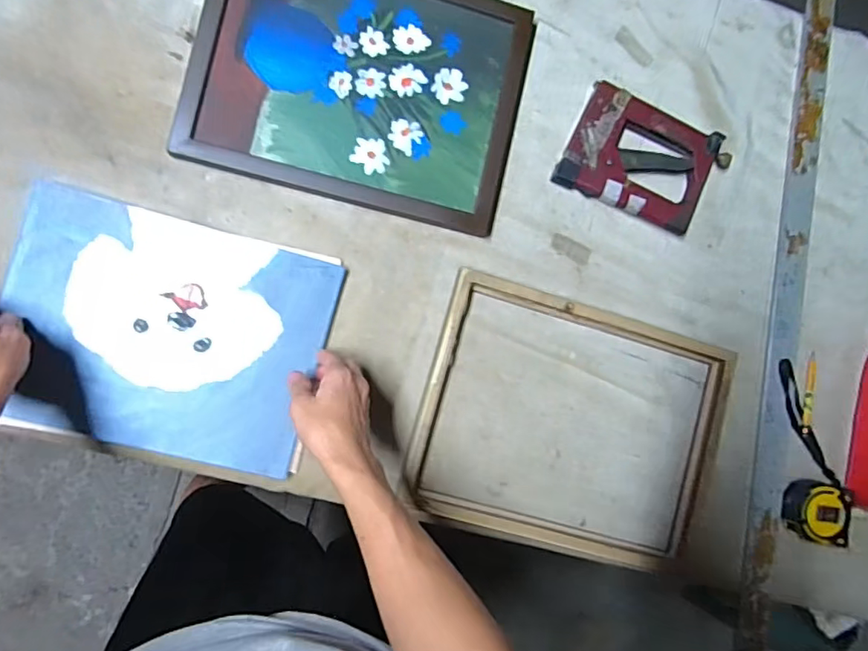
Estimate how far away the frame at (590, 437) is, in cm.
59.5
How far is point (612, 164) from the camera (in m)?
0.608
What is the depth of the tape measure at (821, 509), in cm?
62.2
